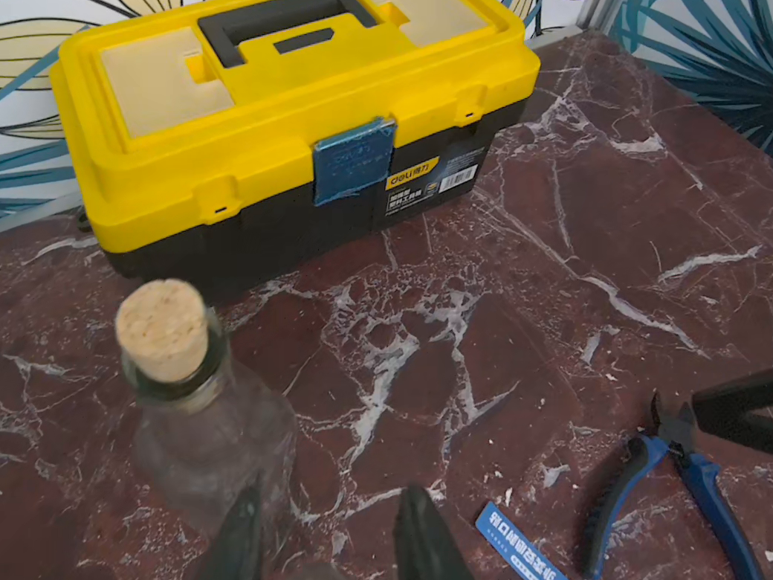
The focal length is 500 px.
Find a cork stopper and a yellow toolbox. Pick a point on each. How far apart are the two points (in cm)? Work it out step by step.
Cork stopper: at (161, 327), depth: about 13.0 cm
Yellow toolbox: at (275, 117), depth: about 32.3 cm
Offset in the image plane: about 9.0 cm
Depth offset = 32.3 - 13.0 = 19.3 cm
Total distance = sqrt(offset in the image plane^2 + depth offset^2) = sqrt(9.0^2 + 19.3^2) = 21.3 cm
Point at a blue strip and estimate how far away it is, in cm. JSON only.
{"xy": [542, 575], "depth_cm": 33.5}
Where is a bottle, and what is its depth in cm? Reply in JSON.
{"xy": [215, 436], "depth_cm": 16.7}
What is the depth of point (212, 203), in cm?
32.8
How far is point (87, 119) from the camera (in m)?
0.31
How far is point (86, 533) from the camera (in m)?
0.34
